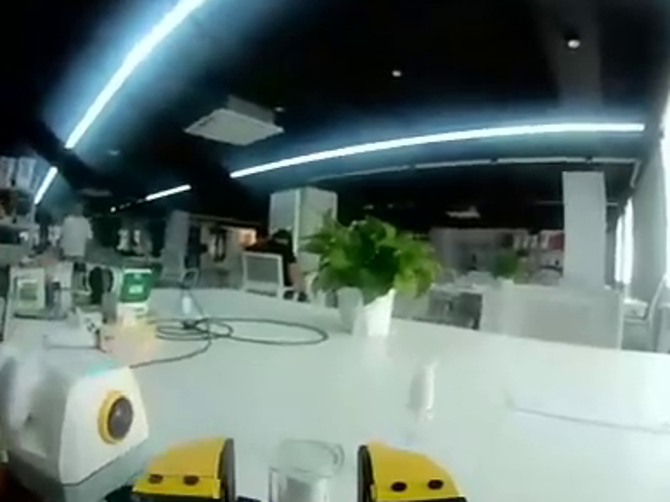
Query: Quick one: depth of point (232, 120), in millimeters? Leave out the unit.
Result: 3845
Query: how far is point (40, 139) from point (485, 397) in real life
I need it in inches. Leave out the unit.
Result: 223.3
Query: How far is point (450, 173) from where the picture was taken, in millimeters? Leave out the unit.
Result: 5031
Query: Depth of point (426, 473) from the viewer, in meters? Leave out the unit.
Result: 0.080
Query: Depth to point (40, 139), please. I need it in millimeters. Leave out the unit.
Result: 3752
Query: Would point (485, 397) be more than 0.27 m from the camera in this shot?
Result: yes
